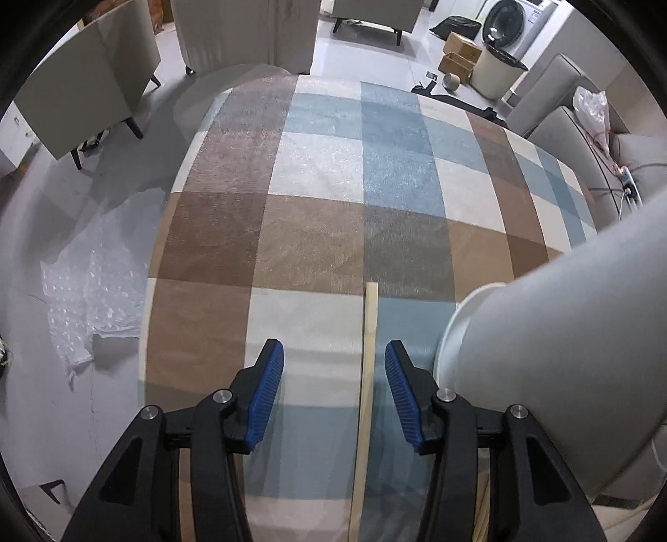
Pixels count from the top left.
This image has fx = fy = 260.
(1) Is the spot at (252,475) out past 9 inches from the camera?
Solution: No.
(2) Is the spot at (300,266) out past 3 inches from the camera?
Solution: Yes.
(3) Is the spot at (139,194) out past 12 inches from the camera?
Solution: Yes.
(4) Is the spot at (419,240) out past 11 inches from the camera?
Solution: No.
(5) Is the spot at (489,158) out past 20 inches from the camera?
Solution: No.
